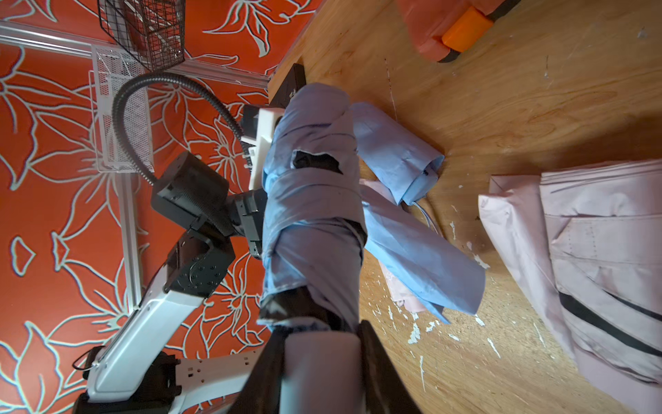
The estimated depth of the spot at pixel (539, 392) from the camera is 0.229m.
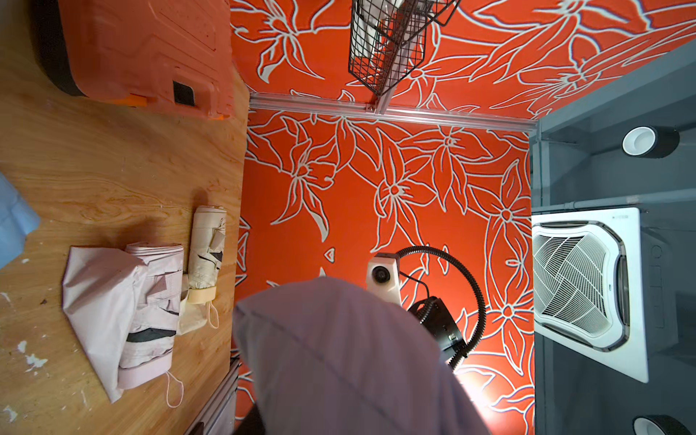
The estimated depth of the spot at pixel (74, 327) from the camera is 0.234m.
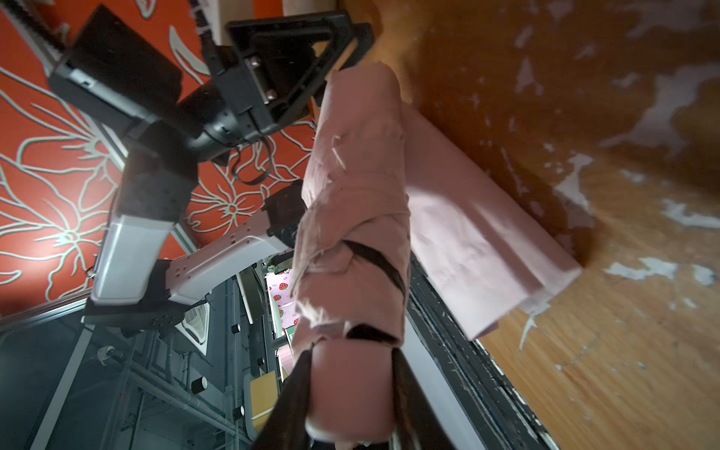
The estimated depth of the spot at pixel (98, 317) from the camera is 0.348m.
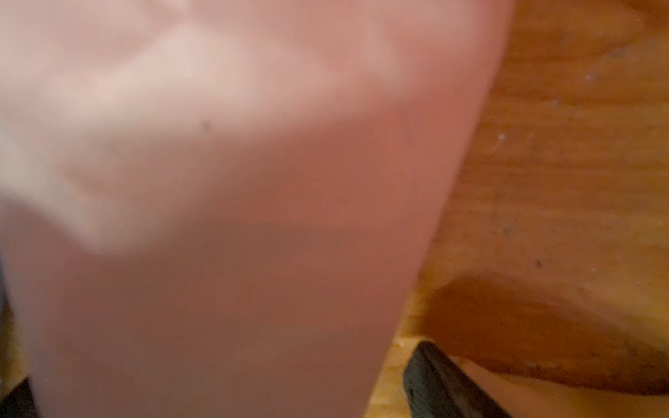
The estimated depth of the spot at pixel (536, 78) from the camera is 0.088m.
